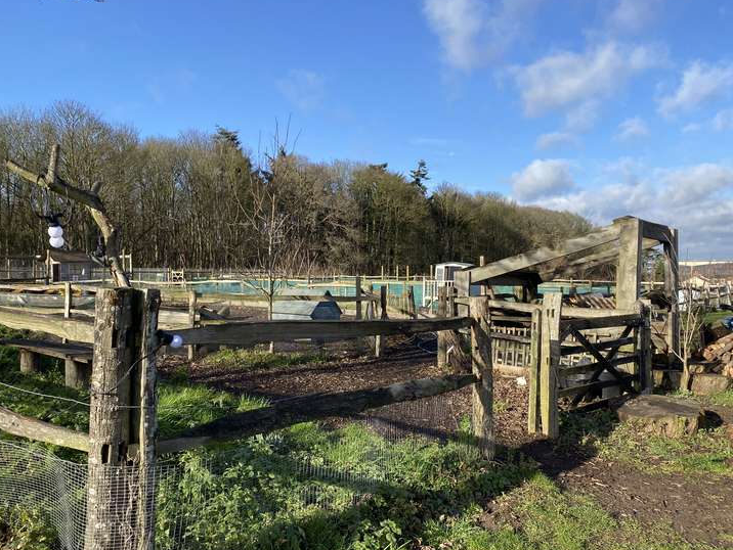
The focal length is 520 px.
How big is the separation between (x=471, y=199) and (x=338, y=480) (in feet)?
204

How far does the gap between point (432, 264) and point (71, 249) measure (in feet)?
190

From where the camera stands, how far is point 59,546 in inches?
116

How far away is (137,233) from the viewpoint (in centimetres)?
4921

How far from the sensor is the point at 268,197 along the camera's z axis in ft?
44.6

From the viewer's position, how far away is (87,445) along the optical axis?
2.53 metres

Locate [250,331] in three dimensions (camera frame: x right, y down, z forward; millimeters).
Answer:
(-696, 340, 3123)

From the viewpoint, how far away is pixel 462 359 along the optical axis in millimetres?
8949

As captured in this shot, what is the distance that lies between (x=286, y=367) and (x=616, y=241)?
5981 mm

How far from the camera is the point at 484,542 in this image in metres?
3.37

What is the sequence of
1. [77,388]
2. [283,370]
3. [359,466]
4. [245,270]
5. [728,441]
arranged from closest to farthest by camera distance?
[359,466] < [728,441] < [77,388] < [283,370] < [245,270]

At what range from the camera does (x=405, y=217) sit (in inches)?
2220

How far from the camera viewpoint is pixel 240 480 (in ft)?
12.2

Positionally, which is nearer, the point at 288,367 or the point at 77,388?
the point at 77,388

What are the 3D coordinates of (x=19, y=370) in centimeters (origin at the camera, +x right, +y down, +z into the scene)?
(-516, 142, 774)

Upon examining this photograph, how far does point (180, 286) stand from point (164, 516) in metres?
30.2

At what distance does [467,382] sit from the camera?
4467mm

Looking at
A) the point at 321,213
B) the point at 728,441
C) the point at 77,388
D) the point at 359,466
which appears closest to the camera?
the point at 359,466

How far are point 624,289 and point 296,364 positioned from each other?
5.68 m

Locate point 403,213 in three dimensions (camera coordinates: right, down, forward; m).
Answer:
(4.03, -6.69, 56.39)

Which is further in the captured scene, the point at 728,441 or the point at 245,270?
the point at 245,270

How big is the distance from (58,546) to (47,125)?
44.8 metres

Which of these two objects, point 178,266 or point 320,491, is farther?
point 178,266
